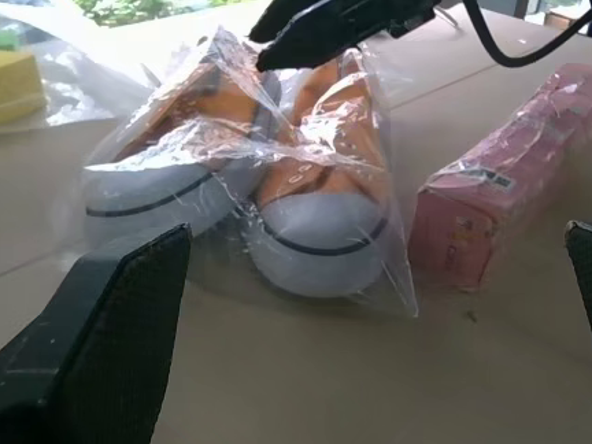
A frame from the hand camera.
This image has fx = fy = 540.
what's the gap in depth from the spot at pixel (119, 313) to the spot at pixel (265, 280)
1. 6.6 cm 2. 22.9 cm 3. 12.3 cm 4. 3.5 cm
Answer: 2. 22.9 cm
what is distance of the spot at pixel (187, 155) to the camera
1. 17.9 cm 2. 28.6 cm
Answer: 2. 28.6 cm
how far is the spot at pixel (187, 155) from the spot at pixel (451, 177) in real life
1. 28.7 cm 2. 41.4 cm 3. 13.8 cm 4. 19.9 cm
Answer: 3. 13.8 cm
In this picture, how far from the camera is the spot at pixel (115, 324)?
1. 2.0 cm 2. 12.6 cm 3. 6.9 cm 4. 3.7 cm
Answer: 3. 6.9 cm
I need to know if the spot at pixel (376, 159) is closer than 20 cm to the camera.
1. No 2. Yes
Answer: 1. No
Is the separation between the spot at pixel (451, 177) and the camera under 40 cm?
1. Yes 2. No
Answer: 1. Yes
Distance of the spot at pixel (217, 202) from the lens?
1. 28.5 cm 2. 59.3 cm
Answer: 1. 28.5 cm
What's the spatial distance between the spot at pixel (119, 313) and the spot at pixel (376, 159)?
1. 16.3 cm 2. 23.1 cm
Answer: 2. 23.1 cm
